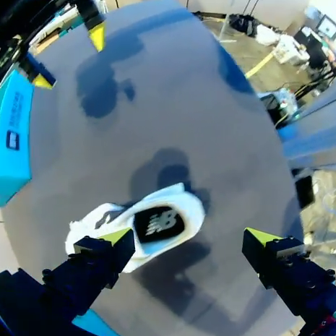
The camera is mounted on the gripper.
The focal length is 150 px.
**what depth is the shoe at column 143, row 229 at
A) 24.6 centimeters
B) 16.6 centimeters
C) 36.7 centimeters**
A

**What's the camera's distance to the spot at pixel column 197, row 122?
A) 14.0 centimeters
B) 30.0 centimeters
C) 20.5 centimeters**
B

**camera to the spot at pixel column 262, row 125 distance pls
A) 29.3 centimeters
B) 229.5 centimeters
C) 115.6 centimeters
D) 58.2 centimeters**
A

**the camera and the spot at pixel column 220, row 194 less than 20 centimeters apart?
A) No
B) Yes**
A

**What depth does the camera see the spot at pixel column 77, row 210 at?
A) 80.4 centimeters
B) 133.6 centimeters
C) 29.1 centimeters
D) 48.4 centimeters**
C

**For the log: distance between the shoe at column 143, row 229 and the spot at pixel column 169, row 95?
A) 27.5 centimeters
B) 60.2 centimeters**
A

